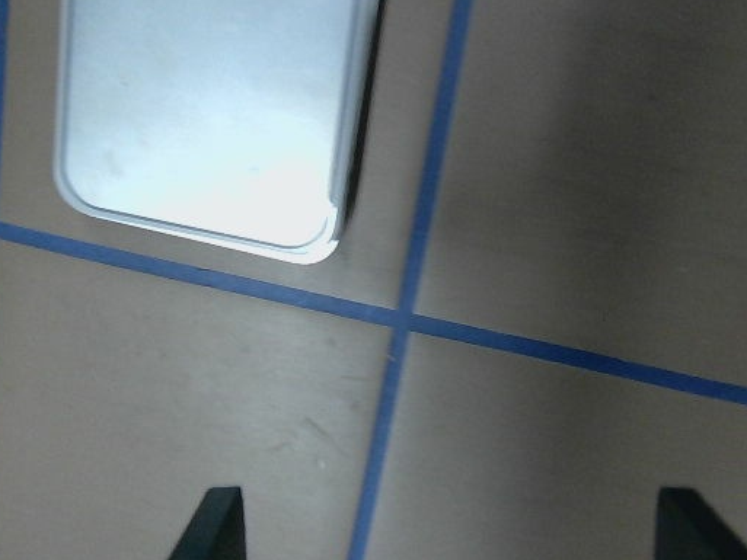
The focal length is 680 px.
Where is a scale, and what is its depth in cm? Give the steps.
Pixel: (208, 90)
Opposite edges: (59, 87), (366, 102)
Apparent size = √((366 - 59)² + (102 - 87)²) = 307 px
Physical size ≈ 16.2 cm
Distance from the camera = focal length · physical size / apparent size = 680 · 16.2 / 307 = 35.9 cm
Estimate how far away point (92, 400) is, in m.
0.409
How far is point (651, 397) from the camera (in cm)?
38.9
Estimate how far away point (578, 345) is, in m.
0.385
